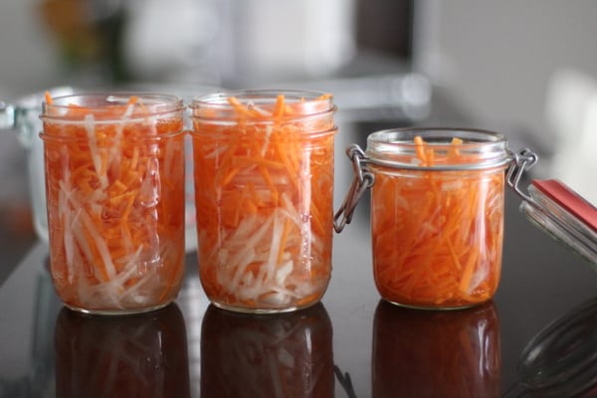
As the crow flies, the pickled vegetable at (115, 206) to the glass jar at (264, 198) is 3 inches.
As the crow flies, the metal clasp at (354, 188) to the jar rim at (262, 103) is 3 inches.
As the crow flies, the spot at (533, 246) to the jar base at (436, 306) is 7 inches.
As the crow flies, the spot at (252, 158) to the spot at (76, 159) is 4 inches.
